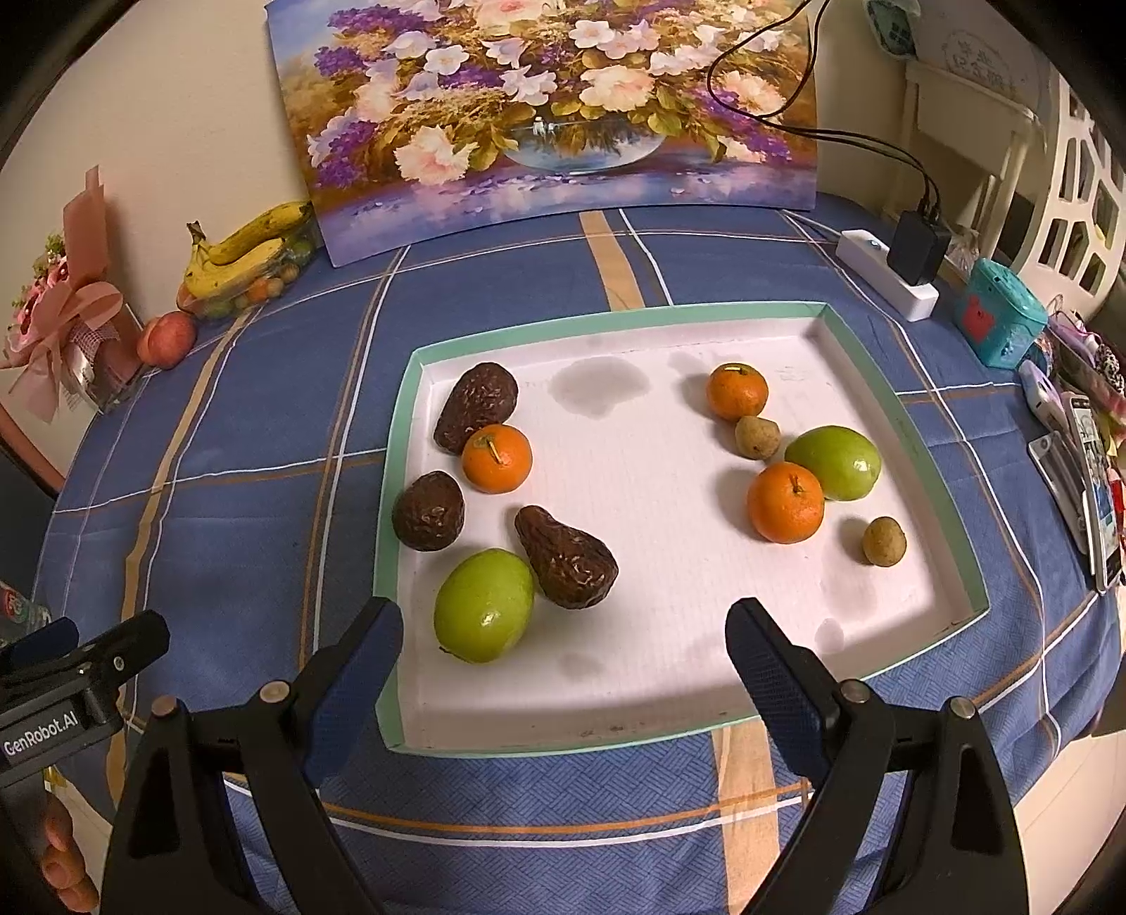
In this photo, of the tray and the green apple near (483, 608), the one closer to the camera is the green apple.
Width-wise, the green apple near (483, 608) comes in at 1.5 in.
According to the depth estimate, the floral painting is 13.2 in from the camera.
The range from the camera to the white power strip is 12.0 in.
